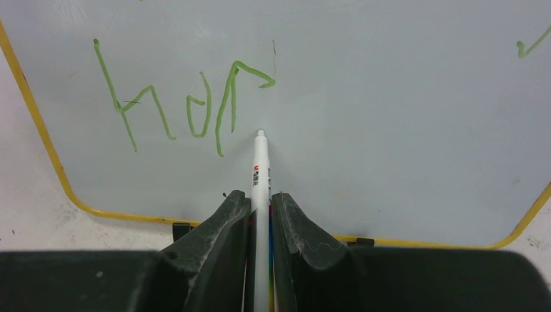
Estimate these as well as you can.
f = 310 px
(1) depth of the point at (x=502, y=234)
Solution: About 24cm.
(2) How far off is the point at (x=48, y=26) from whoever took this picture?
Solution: About 17cm.
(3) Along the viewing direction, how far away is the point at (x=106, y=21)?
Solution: About 16cm.
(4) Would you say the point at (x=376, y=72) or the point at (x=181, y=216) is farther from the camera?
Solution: The point at (x=181, y=216).
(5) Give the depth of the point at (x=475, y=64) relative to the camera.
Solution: About 17cm.
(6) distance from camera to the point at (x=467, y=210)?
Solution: About 23cm.
